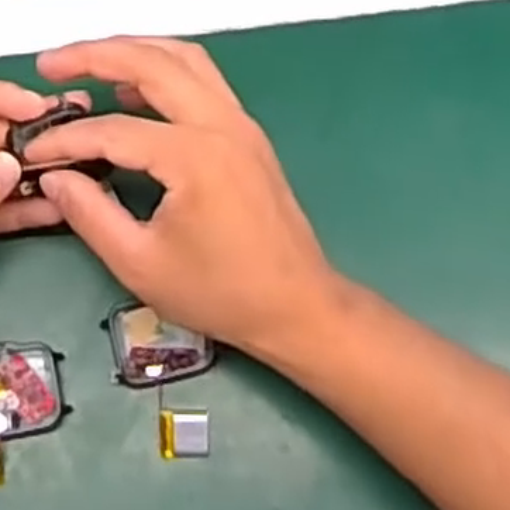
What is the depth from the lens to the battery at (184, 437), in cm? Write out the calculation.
Edge pixels: (159, 434), (209, 434)
Real span across the line of sight ≈ 2.1 cm
Span in pixels = 209 - 159 = 50 px
Focal length ≈ 990 px
Distance from the camera = focal length * real span / span in pixels = 990 * 2.1 / 50 = 41.6 cm
